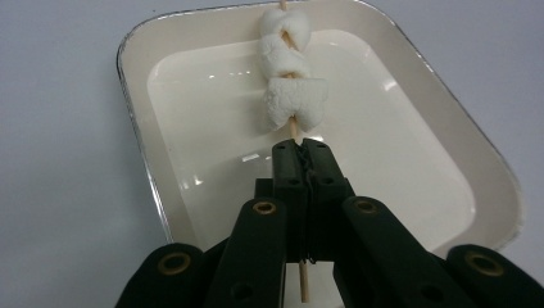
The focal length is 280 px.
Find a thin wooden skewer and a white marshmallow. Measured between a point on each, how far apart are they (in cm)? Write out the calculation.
Thin wooden skewer: at (303, 270), depth ≈ 8.8 cm
White marshmallow: at (295, 96), depth ≈ 10.0 cm
Offset in the image plane ≈ 5.7 cm
Depth offset = 10.0 − 8.8 = 1.2 cm
Total distance = √(offset in the image plane² + depth offset²) = √(5.7² + 1.2²) = 5.8 cm
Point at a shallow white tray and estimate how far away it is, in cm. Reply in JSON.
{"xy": [420, 161], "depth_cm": 14.3}
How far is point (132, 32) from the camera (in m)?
0.121
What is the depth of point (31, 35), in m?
0.133
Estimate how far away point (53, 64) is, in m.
0.128
